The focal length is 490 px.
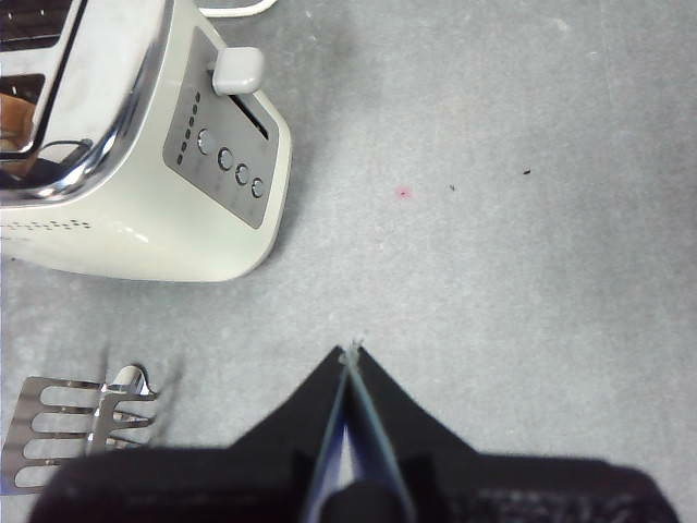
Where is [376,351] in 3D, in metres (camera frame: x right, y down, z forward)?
(0.013, 0.064, 0.342)

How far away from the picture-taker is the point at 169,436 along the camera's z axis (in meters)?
0.367

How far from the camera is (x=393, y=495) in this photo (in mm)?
75

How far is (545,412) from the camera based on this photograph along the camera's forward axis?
0.994ft

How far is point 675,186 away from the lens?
320 millimetres

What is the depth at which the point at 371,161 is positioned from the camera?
0.385 metres

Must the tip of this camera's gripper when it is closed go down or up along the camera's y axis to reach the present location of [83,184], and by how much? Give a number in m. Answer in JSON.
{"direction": "up", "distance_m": 0.060}

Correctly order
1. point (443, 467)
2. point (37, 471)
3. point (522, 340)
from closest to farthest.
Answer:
point (443, 467) → point (522, 340) → point (37, 471)

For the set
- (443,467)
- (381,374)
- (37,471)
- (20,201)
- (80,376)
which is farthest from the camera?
(80,376)

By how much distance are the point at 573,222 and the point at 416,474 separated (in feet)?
0.995

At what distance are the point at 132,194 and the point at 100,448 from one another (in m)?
0.212

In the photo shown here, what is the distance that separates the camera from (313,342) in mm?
357

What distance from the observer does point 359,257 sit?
0.365m

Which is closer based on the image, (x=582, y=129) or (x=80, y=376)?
(x=582, y=129)

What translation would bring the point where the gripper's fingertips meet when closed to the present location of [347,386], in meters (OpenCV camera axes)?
(-0.002, 0.003, -0.024)

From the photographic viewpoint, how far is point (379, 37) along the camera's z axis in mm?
415

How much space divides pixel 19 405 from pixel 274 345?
0.604 ft

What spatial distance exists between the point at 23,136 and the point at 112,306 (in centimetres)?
21.1

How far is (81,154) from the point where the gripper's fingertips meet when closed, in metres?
0.170

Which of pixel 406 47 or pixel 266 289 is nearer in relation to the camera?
pixel 266 289

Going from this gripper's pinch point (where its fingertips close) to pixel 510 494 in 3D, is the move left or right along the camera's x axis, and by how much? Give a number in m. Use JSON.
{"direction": "right", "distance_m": 0.017}

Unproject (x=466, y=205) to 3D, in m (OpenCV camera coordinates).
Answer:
(0.079, -0.039, 0.354)

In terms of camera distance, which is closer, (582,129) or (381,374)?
(381,374)

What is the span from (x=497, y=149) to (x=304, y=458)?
1.082 feet

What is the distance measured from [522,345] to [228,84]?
9.38 inches

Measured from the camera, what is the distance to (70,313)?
42.4cm

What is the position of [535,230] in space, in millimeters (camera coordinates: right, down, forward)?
(122, -20, 336)
